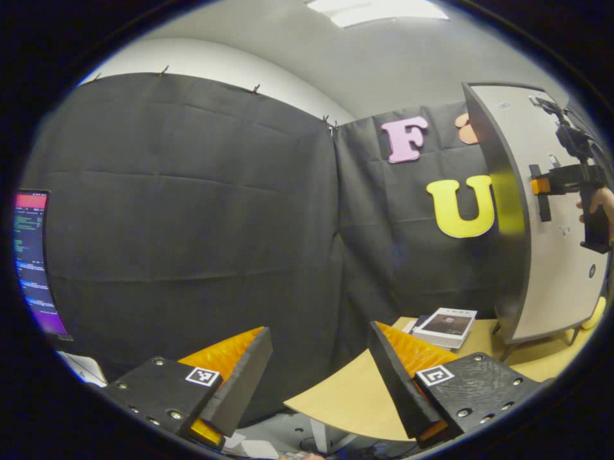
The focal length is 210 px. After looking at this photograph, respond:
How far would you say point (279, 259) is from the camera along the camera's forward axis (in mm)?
841

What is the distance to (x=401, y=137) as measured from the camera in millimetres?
986

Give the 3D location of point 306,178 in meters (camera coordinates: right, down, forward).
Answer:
(-0.007, -0.305, 1.036)

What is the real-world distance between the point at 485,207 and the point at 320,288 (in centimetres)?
93.4

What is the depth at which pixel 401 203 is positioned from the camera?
97.0 cm

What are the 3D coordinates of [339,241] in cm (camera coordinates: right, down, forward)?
(18.5, 7.2, 113.6)

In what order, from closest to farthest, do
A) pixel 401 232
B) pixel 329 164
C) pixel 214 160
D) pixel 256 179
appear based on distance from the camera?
pixel 214 160
pixel 256 179
pixel 401 232
pixel 329 164

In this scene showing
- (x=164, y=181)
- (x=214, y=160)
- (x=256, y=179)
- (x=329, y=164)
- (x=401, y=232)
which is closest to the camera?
(x=164, y=181)

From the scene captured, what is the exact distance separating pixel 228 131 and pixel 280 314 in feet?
2.994

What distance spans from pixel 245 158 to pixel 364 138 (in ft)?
2.534

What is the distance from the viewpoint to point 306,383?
794mm

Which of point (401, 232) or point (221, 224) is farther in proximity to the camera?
point (401, 232)

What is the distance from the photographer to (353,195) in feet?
3.682

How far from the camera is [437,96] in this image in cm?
164.9

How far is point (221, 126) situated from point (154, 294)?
29.97 inches

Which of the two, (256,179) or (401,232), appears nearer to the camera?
(256,179)

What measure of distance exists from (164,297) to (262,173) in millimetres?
674

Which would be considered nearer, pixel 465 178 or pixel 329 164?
pixel 465 178

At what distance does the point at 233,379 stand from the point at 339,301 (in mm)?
1085

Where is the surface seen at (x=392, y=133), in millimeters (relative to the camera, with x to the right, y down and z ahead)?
(503, -660, 1024)

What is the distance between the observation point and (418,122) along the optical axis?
0.918m

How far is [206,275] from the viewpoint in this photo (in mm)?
612

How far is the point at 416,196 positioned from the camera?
3.037 feet
